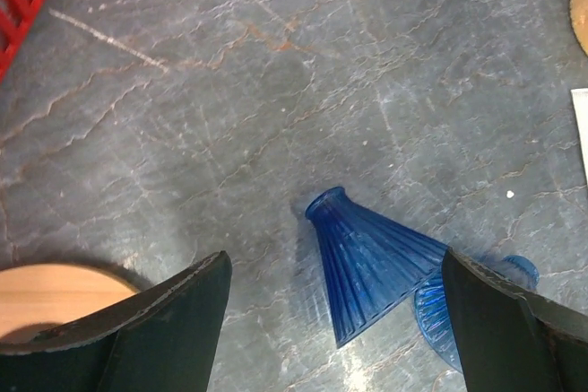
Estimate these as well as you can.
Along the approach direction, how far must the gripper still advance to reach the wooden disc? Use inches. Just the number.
0.3
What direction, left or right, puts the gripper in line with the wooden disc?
left
